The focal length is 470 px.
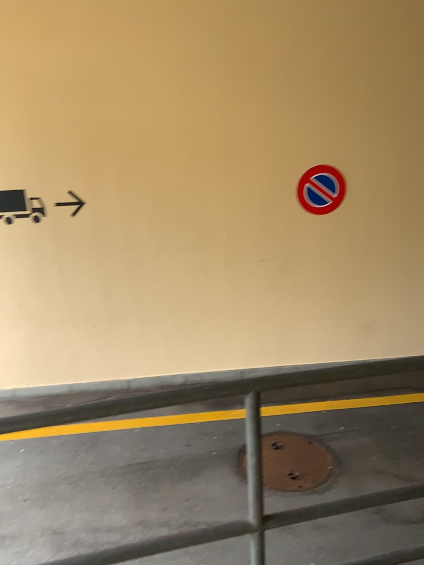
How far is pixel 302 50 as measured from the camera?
4.41 metres

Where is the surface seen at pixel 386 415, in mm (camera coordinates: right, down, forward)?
(1635, 1294, 4371)

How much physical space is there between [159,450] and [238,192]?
2562 mm

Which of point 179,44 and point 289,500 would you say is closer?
point 289,500

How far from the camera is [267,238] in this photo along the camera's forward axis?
4863 mm

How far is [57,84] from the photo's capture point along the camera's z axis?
4.39 metres

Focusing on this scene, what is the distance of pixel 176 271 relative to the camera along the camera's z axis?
194 inches

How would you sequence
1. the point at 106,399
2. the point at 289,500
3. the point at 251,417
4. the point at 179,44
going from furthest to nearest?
the point at 179,44, the point at 289,500, the point at 251,417, the point at 106,399

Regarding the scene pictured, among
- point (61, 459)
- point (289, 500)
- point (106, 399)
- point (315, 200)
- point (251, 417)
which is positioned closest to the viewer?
point (106, 399)

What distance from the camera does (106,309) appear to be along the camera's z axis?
16.4 feet

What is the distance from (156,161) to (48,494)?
3.07m

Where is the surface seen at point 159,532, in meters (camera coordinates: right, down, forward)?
(-0.35, 1.70, 3.12)

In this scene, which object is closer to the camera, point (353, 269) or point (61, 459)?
point (61, 459)

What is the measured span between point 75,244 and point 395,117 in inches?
135

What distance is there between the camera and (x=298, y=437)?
4.14 metres

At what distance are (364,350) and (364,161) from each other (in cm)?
194

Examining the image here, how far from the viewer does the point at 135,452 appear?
4078mm

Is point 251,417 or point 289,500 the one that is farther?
point 289,500

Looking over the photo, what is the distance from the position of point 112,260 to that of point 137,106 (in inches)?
60.7

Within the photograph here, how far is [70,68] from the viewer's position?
4.36 metres

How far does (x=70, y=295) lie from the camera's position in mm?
4934

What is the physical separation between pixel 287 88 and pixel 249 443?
3.91 meters

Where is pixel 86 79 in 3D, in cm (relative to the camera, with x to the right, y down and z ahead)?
(-117, -185, 439)
